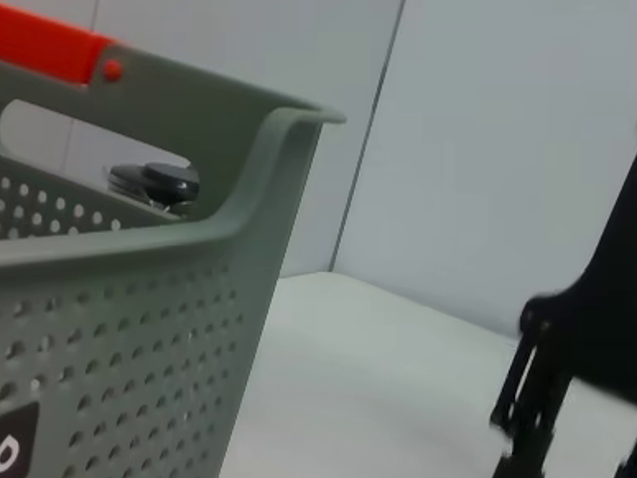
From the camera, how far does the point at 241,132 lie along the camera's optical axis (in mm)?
392

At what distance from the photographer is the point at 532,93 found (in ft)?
2.872

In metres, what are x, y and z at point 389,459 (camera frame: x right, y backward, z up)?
(0.040, -0.571, -0.125)

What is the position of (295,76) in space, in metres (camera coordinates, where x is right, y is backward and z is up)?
(-0.018, -0.803, 0.130)

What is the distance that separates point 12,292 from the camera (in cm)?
22.9

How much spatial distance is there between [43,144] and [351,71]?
350mm

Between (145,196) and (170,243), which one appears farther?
(145,196)

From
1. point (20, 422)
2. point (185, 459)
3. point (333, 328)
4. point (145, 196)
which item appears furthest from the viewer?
point (333, 328)

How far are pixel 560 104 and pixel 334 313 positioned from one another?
27.0cm

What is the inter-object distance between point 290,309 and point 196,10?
25.6 centimetres

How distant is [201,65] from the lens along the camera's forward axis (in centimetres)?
69.6

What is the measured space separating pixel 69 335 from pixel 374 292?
681 mm

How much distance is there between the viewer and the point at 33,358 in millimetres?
244

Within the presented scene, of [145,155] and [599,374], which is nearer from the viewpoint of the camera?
[599,374]

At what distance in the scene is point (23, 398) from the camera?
245mm

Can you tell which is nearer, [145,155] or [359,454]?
[359,454]

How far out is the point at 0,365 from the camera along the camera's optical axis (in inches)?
9.22

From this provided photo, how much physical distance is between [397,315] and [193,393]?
1.813 feet

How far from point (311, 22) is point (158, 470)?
53.9 centimetres

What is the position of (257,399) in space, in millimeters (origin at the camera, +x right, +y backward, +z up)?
(-36, -606, -97)

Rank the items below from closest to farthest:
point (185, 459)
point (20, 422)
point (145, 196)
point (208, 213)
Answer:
1. point (20, 422)
2. point (185, 459)
3. point (208, 213)
4. point (145, 196)

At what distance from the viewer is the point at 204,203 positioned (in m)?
0.403

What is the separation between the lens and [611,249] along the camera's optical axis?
1.190 feet
